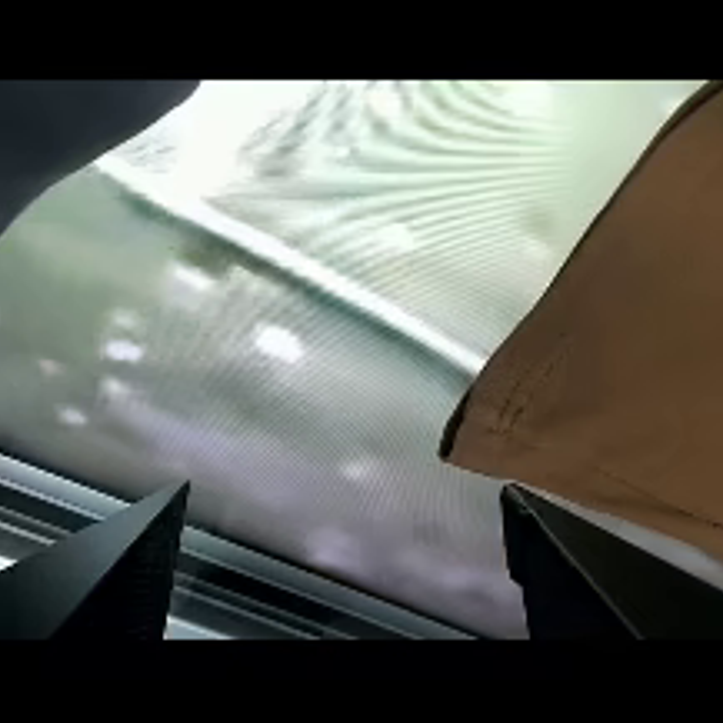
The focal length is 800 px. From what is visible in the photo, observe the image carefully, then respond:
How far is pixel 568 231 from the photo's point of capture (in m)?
0.249

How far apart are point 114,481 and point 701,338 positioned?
0.211 m

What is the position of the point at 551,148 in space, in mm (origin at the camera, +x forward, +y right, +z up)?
(236, 55, 62)

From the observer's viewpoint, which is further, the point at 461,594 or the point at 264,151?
the point at 461,594

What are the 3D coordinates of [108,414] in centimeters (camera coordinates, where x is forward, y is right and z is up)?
(27.5, -8.8, -1.9)

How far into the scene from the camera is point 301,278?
25.3 centimetres

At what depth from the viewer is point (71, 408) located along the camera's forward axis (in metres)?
0.273

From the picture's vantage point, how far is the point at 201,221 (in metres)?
0.241

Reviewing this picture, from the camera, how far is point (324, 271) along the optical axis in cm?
25.2

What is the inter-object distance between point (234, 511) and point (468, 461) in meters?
0.089

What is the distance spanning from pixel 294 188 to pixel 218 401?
81 millimetres

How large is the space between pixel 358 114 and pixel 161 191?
2.44 inches

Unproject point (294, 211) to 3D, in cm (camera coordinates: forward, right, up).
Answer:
(24.1, -2.0, 4.5)

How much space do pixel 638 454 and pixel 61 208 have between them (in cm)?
21.3

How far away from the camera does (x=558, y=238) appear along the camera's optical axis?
0.820 ft

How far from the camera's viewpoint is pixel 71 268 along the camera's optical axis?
9.73 inches

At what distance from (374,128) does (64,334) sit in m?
0.120

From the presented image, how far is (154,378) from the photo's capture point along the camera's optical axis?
0.881ft

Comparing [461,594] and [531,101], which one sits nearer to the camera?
[531,101]

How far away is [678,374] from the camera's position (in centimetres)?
27.7
